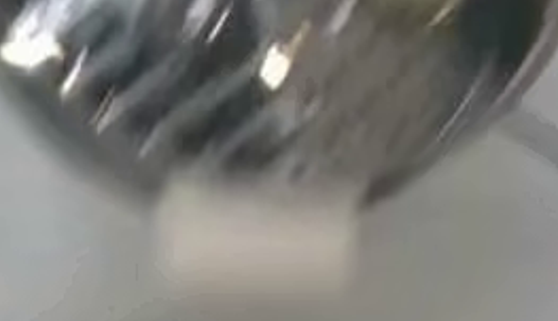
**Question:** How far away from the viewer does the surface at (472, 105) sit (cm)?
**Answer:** 35cm from the camera.

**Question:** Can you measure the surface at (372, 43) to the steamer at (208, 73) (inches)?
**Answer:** About 3in.

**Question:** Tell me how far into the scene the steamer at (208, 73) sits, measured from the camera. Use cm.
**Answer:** Looks like 36cm.

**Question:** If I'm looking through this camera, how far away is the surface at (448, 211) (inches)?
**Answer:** Around 21in.

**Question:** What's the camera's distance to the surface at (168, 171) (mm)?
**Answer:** Maybe 343mm.

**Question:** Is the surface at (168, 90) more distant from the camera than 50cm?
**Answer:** no

